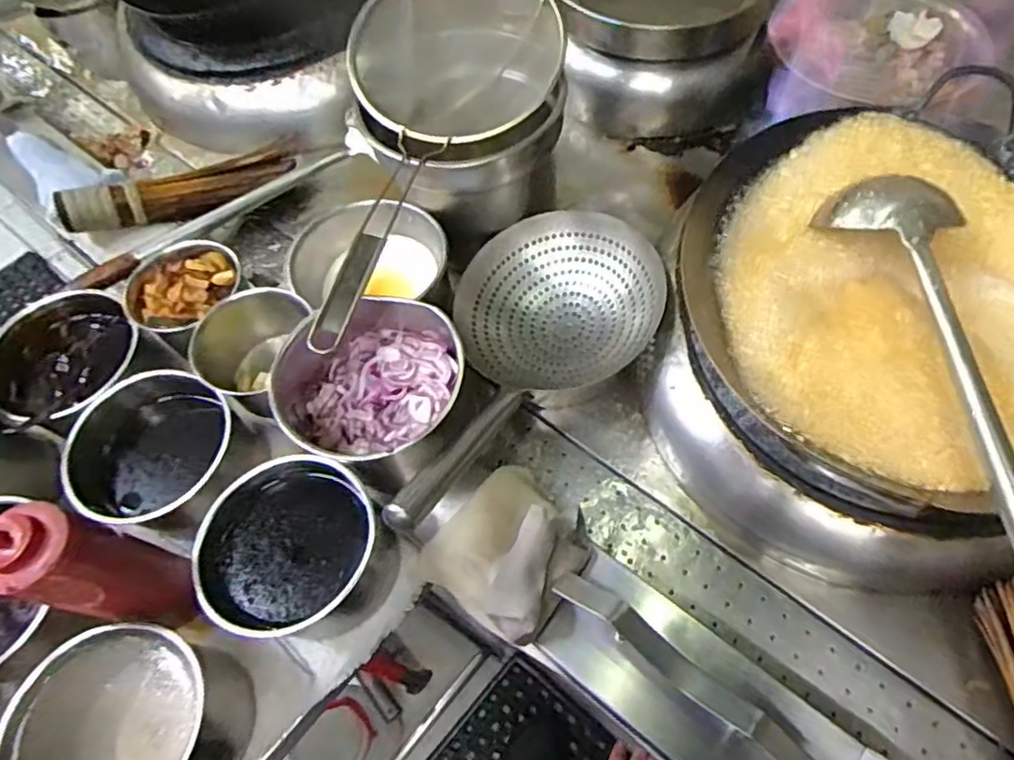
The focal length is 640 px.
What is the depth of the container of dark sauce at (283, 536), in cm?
62.2
